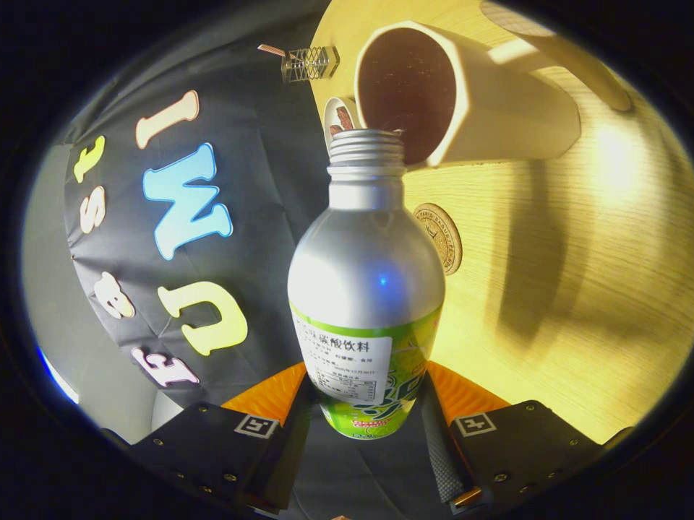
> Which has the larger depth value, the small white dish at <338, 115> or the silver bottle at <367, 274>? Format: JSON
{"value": "small white dish"}
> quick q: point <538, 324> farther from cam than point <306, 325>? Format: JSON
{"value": true}
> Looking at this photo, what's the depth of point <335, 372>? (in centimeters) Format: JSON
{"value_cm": 8.8}
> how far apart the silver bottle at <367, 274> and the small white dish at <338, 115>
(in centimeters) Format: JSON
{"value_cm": 44.9}
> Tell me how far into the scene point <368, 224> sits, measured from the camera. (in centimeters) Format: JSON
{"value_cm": 7.8}
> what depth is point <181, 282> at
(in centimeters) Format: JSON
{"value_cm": 65.4}
